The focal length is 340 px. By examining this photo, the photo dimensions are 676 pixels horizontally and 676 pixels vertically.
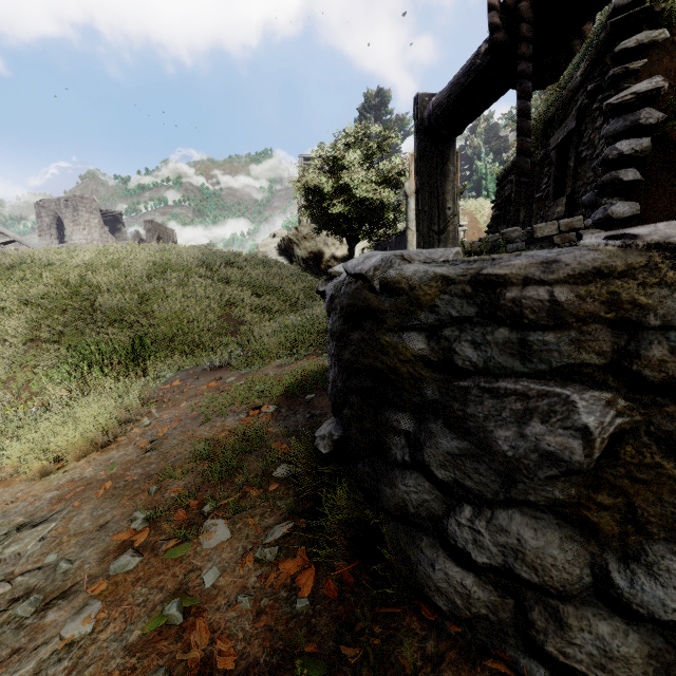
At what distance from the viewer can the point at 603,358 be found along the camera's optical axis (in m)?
0.59

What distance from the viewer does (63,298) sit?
643cm

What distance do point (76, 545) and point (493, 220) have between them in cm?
1301

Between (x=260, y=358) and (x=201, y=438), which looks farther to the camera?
(x=260, y=358)

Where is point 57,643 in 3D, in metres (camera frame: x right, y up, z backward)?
(-0.91, -0.99, -1.09)

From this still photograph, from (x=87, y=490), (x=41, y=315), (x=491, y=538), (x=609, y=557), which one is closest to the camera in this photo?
(x=609, y=557)

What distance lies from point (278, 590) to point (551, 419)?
1.01 m

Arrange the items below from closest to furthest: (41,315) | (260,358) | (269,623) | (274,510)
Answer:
(269,623) < (274,510) < (260,358) < (41,315)

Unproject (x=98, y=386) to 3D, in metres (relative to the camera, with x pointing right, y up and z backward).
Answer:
(-3.43, -0.69, -4.85)

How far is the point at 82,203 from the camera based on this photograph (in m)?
31.3

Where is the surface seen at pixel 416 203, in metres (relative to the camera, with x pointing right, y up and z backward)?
(0.56, 0.96, -2.40)

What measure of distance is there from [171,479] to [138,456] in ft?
1.88

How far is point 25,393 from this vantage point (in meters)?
5.65

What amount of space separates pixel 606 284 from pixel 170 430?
9.30 feet

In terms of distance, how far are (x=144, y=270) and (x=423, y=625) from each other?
7716 millimetres

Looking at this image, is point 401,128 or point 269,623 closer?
point 269,623

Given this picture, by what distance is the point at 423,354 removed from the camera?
2.72 ft

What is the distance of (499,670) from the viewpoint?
2.56ft

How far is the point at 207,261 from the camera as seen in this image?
874 centimetres

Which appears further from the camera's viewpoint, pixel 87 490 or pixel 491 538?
pixel 87 490

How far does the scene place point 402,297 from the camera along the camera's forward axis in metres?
0.85

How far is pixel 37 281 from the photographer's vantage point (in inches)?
274

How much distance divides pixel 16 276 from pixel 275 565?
8.91 m
